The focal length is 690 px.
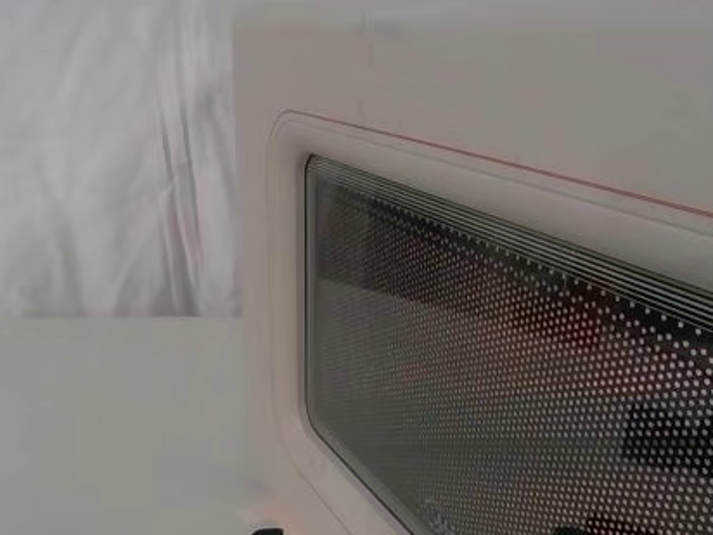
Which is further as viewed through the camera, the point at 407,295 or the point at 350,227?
the point at 350,227

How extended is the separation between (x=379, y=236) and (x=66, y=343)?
412 mm

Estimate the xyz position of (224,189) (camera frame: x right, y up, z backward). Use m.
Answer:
(-0.124, 0.072, -0.655)

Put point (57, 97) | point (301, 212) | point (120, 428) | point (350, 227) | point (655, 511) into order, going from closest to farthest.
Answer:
point (655, 511), point (350, 227), point (301, 212), point (120, 428), point (57, 97)

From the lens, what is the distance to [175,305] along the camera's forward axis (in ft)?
2.230

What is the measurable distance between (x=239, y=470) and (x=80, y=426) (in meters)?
0.119

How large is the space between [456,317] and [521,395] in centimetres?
3.2

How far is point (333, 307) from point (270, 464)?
0.125 m

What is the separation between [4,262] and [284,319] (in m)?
0.461

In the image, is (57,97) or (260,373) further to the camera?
(57,97)

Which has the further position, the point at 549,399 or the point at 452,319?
the point at 452,319

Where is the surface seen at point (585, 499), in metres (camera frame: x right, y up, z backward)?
(0.060, -0.061, -0.175)

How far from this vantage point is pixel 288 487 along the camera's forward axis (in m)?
0.343

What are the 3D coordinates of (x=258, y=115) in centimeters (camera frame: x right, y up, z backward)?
(-4.1, 6.3, -29.4)

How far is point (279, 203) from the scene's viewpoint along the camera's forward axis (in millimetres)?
294

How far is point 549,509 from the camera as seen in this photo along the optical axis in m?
0.183

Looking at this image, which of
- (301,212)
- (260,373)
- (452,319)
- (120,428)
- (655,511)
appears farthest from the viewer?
(120,428)

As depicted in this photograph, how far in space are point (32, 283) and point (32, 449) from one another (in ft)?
0.944

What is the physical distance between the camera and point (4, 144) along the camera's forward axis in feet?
2.079

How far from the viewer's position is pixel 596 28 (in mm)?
142

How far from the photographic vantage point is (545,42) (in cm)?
15.4

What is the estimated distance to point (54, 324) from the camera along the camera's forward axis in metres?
0.600

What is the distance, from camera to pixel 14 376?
1.665 feet
